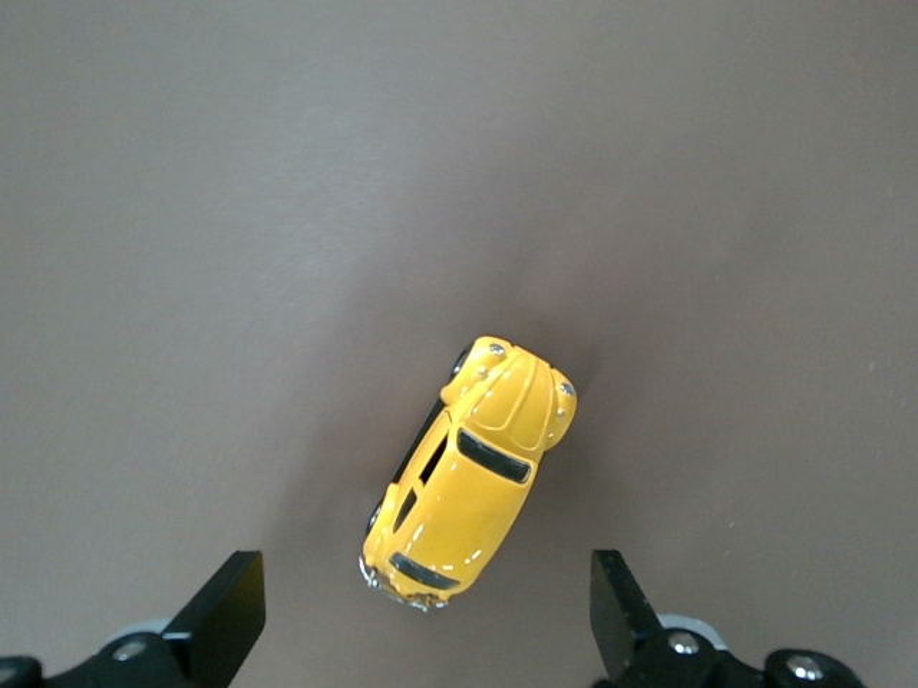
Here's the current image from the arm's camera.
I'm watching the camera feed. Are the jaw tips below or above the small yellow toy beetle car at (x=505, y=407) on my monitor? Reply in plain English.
In the photo, the jaw tips are below the small yellow toy beetle car at (x=505, y=407).
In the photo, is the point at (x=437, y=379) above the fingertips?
Yes.
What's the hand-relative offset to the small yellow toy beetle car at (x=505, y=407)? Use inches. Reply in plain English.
Estimate: 1.0 in to the right, 1.5 in up and 1.4 in forward.
